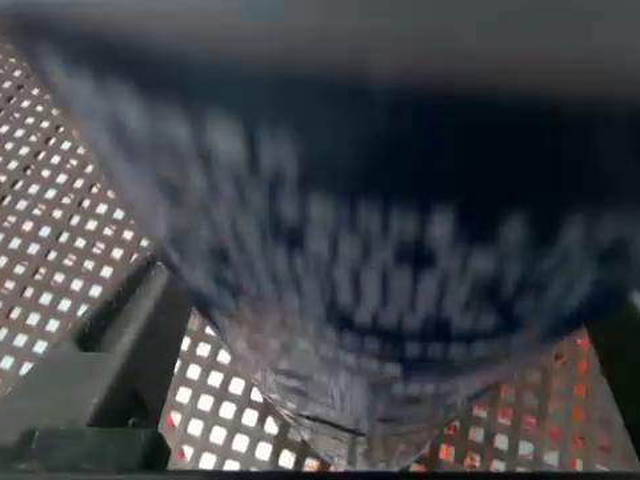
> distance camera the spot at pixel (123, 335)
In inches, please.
around 3.4 inches
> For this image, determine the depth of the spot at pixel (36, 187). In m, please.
around 0.268 meters
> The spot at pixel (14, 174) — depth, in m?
around 0.274 meters
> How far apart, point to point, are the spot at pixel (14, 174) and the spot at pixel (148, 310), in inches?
around 9.4 inches
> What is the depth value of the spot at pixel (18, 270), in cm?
around 24.9 centimeters
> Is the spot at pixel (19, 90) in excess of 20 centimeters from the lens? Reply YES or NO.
YES
